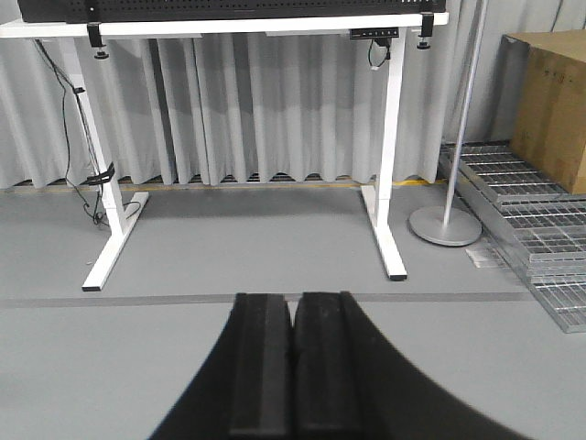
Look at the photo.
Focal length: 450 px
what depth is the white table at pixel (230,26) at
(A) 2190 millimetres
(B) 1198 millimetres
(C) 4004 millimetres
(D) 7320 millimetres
(B) 1198 millimetres
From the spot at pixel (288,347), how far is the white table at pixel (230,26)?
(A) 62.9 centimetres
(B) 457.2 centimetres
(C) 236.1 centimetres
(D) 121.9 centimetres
(D) 121.9 centimetres
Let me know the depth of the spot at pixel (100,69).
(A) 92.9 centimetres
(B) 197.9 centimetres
(B) 197.9 centimetres
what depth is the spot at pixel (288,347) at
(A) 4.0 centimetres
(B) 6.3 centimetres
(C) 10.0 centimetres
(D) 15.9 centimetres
(C) 10.0 centimetres
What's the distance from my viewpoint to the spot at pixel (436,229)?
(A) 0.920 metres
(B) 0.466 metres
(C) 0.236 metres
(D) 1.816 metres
(D) 1.816 metres
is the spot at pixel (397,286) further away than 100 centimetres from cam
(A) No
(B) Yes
(B) Yes
